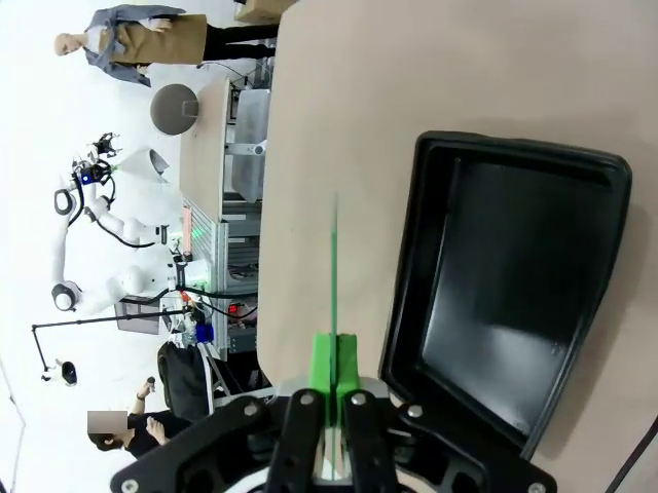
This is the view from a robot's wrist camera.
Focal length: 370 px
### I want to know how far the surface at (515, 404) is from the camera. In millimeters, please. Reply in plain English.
The range from the camera to the surface at (515, 404) is 201 millimeters.

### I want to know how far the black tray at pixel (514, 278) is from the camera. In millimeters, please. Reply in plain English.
The range from the camera to the black tray at pixel (514, 278) is 204 millimeters.

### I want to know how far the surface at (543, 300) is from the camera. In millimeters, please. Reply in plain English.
The range from the camera to the surface at (543, 300) is 186 millimeters.

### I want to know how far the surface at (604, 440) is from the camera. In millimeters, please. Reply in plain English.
The range from the camera to the surface at (604, 440) is 145 millimeters.

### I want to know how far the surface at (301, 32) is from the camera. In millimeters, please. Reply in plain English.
The range from the camera to the surface at (301, 32) is 424 millimeters.

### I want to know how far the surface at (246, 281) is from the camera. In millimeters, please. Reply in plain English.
The range from the camera to the surface at (246, 281) is 1634 millimeters.

